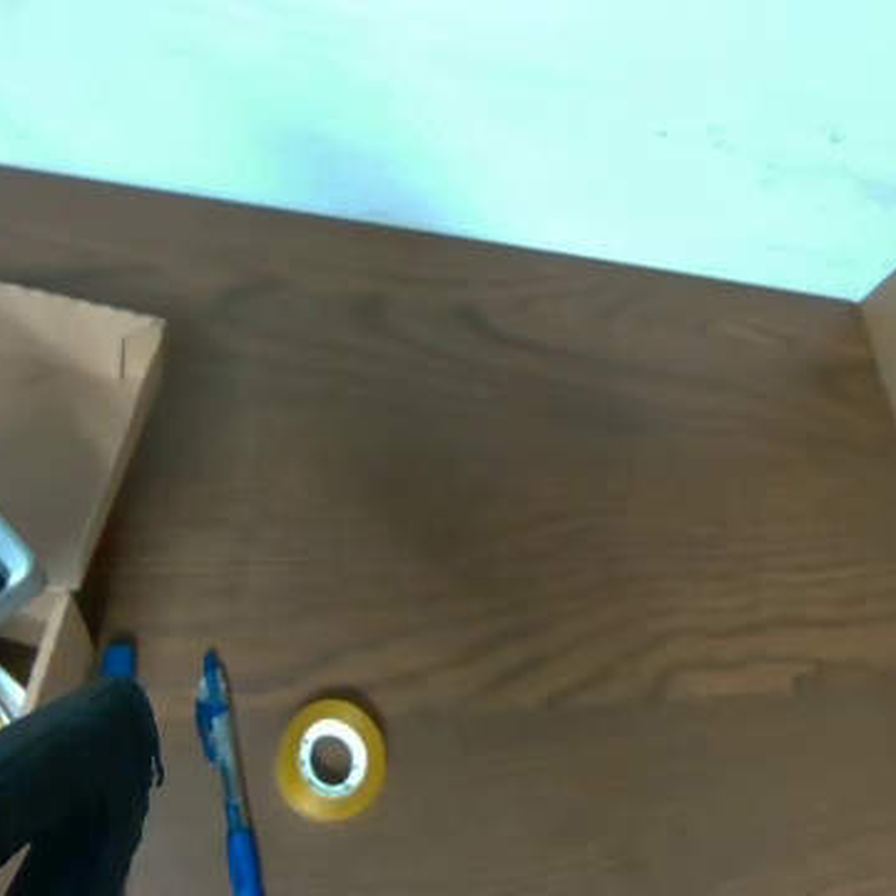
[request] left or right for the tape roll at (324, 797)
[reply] Confirmed: left.
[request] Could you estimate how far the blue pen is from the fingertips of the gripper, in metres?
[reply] It's 0.370 meters.
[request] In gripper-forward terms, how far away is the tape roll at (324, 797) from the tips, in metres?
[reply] I'd say 0.219 meters.
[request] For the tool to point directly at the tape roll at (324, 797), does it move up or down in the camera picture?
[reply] Go down to aim at the tape roll at (324, 797).
